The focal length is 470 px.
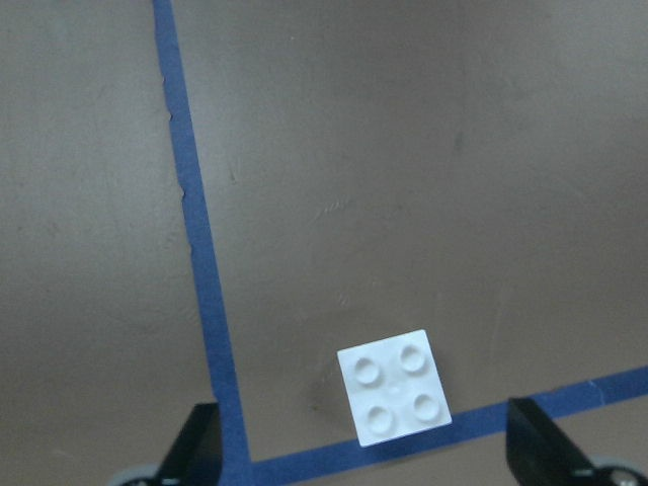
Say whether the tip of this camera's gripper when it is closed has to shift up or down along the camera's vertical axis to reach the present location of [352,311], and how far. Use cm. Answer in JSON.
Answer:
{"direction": "up", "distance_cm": 3.1}

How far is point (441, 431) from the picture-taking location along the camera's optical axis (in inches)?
6.78

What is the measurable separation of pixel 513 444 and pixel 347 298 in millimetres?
76

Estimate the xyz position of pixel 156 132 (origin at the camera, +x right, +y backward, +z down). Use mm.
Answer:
(-73, -204, -48)

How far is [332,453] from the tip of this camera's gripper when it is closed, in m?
0.02

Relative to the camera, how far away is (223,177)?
7.79 inches

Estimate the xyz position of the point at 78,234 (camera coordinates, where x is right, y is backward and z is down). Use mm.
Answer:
(-102, -194, -4)

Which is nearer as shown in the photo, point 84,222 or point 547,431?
point 547,431

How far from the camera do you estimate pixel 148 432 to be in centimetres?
17.6

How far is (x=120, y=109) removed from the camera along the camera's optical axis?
0.21 m

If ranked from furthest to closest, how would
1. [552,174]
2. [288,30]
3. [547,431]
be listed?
[288,30], [552,174], [547,431]

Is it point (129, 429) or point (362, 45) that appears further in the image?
point (362, 45)

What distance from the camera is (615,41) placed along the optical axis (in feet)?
0.68

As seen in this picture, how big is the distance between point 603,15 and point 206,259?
205 millimetres

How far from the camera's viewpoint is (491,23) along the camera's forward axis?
211 millimetres

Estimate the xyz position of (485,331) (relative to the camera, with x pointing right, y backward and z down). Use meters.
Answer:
(0.061, -0.180, 0.034)

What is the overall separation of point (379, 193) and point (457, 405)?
0.285 ft

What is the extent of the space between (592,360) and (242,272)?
138 mm

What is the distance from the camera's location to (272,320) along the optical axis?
7.23 inches

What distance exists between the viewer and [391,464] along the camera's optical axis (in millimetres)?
170

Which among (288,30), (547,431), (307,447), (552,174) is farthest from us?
(288,30)

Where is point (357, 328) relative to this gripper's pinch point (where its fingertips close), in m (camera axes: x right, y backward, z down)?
(0.001, -0.022, -0.025)

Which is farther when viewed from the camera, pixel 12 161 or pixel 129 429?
pixel 12 161

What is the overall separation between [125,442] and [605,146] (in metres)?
0.22

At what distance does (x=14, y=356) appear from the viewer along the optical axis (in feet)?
0.60

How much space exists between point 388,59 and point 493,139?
0.190 ft

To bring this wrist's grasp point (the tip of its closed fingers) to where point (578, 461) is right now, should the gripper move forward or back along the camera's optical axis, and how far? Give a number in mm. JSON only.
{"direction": "back", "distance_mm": 49}
